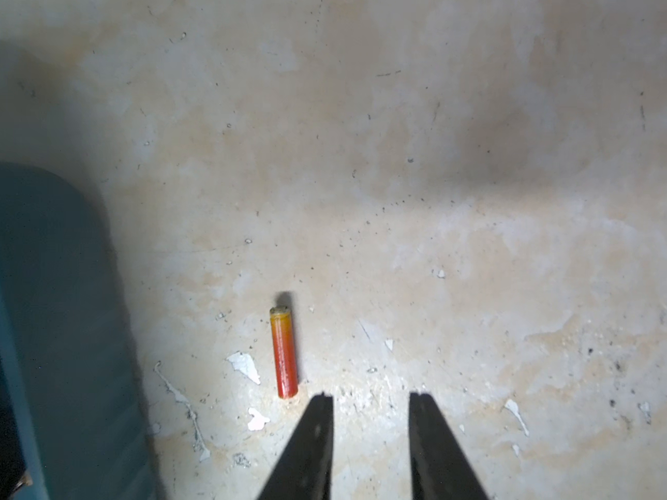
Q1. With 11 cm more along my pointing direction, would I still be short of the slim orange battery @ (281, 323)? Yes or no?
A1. no

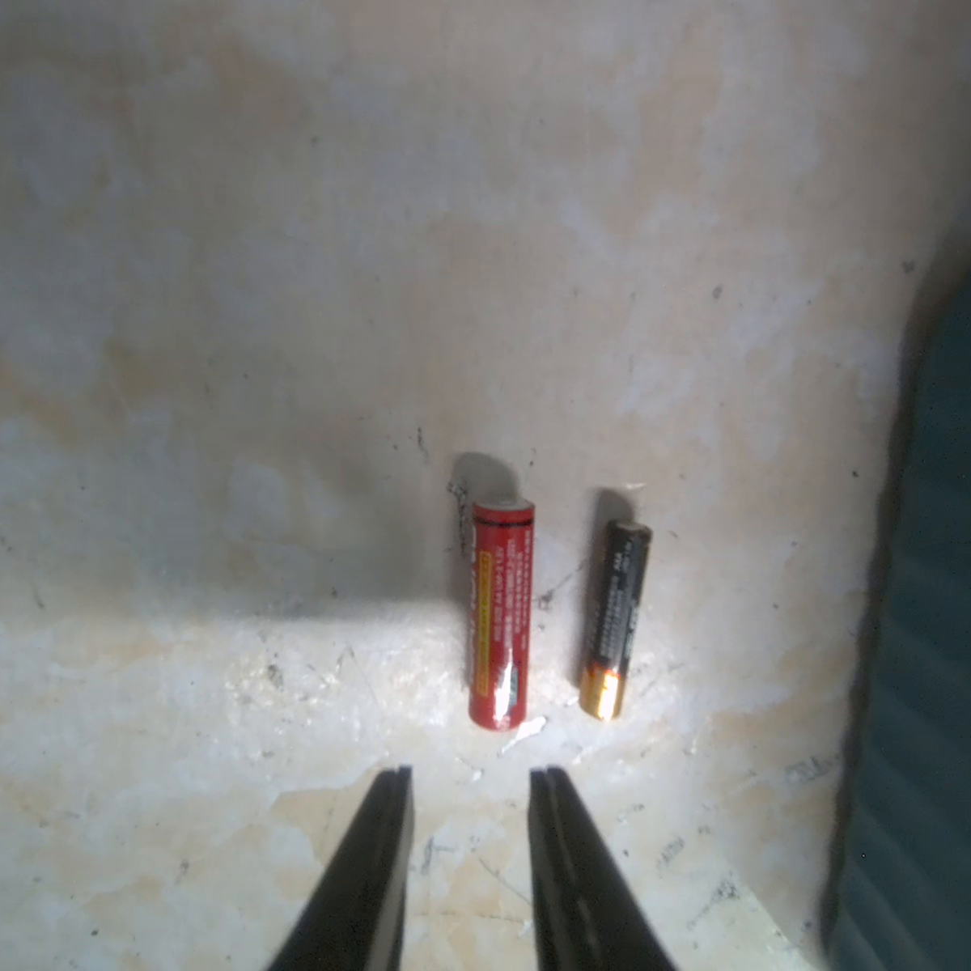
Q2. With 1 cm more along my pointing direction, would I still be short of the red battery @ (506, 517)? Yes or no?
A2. yes

